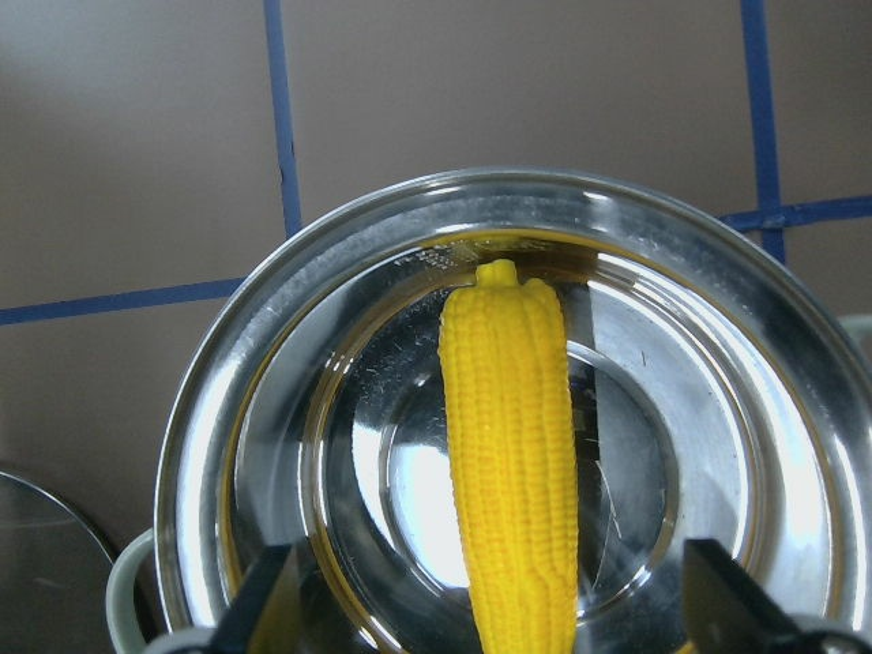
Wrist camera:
Compute the up-down displacement of the corn at (504,337) from the gripper's pointing axis in the gripper frame. In centimeters, please. A rough figure will do. Answer: 5 centimetres up.
After a 20 centimetres push forward along its pointing axis, is the end effector still shy of the lid at (722,402)? Answer: No.
Which way is the corn at (504,337) from the gripper, left or right? Answer: Right.
Relative to where the hand is now, is the lid at (722,402) left or right? Answer: Right.
distance camera the corn at (504,337)
In centimeters, please. A rough figure will do. Answer: Approx. 23 centimetres.
In the gripper's own frame, what's the up/down move from the current aim to the lid at (722,402)? In centimeters, please. A rough figure will do. Answer: 2 centimetres up.
